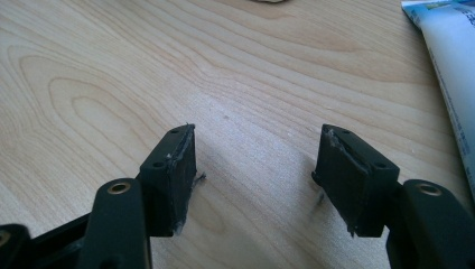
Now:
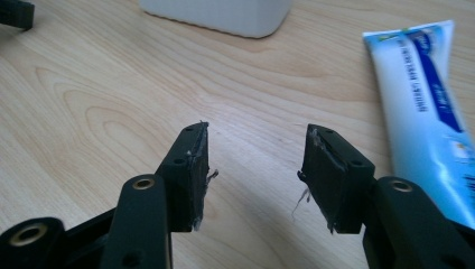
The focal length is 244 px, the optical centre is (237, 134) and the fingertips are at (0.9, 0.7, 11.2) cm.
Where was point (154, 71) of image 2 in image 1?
[142, 36]
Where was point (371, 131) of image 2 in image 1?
[424, 121]
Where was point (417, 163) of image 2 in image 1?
out of view
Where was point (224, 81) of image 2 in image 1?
[233, 52]
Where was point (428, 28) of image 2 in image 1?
out of view
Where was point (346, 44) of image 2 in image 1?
[382, 14]
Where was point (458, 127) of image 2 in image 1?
out of view
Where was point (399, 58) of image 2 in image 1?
[466, 27]
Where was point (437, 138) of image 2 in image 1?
out of view
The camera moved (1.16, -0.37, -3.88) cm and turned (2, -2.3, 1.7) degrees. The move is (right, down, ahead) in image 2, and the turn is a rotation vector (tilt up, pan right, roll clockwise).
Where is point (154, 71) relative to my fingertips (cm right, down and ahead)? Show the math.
Same point in image 1: (142, 36)
Lens distortion: small
Without the rotation = (142, 36) rotated by (-2, 2.3, -1.7) degrees = (152, 50)
Disparity in y = 50 - 71 = -21 px
Pixels from centre = 50 - 134 = -84 px
Depth = (focal length * move down - pixels from centre * move ahead) / disparity = (244 * (-0.37) - (-84) * (-3.88)) / (-21) = (-90.28 - 325.92) / (-21) = -416.2 / (-21) = 19.8 cm
Right of the camera = (x - centre x) * depth / focal length = (154 - 237) * 19.8 / 244 = -6.7 cm
Down from the camera = (y - centre y) * depth / focal length = (71 - 134) * 19.8 / 244 = -5.1 cm
From the fingertips = (right, down, depth) - fingertips = (-6.7, -5.1, 19.8) - (0.9, 0.7, 11.2) = (-7.6, -5.8, 8.6) cm
Would the fingertips close on that exact spot? no
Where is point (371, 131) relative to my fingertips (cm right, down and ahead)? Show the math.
Same point in image 1: (424, 121)
Lens distortion: small
Without the rotation = (424, 121) rotated by (-2, 2.3, -1.7) degrees = (439, 123)
Disparity in x = 439 - 371 = 68 px
Pixels from centre = 439 - 237 = 202 px
Depth = (focal length * move right - pixels from centre * move ahead) / disparity = (244 * 1.16 - 202 * (-3.88)) / 68 = (283.04 - (-783.76)) / 68 = 1066.8 / 68 = 15.7 cm
Right of the camera = (x - centre x) * depth / focal length = (371 - 237) * 15.7 / 244 = 8.6 cm
Down from the camera = (y - centre y) * depth / focal length = (131 - 134) * 15.7 / 244 = -0.2 cm
From the fingertips = (right, down, depth) - fingertips = (8.6, -0.2, 15.7) - (0.9, 0.7, 11.2) = (7.7, -0.9, 4.5) cm
Would the fingertips close on that exact spot? no
